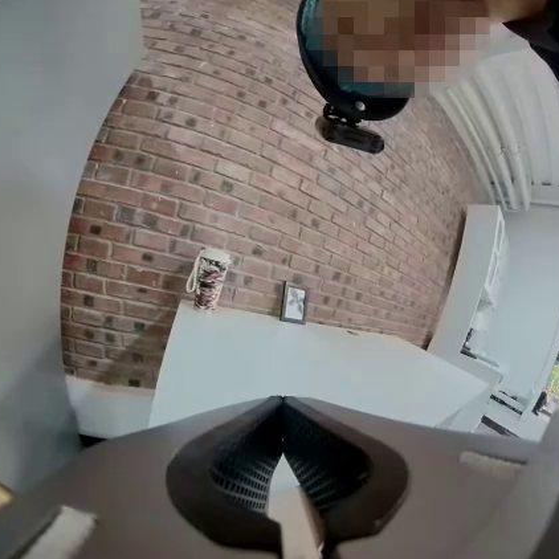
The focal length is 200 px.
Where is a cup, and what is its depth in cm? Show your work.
Pixel: (211, 268)
Edges: (197, 307), (216, 249)
Span in the image = √((216 - 197)² + (307 - 249)²) = 61 px
Physical span ≈ 17.3 cm
Distance from the camera = focal length · physical span / span in the image = 200 · 17.3 / 61 = 56.7 cm
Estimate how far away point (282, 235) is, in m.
0.697
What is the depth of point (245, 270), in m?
0.683
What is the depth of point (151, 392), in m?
0.667
